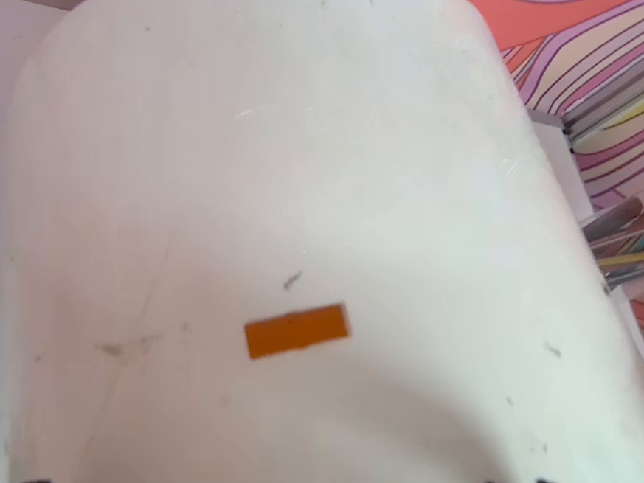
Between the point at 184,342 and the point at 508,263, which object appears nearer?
the point at 184,342

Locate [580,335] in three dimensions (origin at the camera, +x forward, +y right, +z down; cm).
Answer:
(13.5, 6.6, 2.3)

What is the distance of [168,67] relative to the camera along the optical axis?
134 mm

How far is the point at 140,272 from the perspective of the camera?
11.8 centimetres

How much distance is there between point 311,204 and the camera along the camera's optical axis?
124 millimetres

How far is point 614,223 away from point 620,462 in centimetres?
42.8

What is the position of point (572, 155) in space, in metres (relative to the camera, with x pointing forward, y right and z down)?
(0.688, 0.331, -0.108)

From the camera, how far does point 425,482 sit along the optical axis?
4.05 inches

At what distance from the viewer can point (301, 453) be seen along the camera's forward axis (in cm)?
10.2

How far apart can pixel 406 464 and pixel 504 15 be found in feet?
1.816

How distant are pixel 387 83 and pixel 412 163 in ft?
0.080

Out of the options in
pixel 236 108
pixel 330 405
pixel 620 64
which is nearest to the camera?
pixel 330 405

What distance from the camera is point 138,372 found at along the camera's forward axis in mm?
109

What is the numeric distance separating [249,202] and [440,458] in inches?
2.70

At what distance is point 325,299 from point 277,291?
1.2 cm

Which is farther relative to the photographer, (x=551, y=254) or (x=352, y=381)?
(x=551, y=254)

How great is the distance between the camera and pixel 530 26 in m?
0.572

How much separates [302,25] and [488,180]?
0.067 metres

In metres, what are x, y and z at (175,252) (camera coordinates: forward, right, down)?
(0.119, -0.036, 0.003)

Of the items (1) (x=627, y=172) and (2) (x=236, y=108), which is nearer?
(2) (x=236, y=108)

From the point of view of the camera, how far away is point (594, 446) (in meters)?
0.121

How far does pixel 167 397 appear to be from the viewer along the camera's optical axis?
4.19 inches

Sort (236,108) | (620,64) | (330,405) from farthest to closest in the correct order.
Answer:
(620,64) → (236,108) → (330,405)
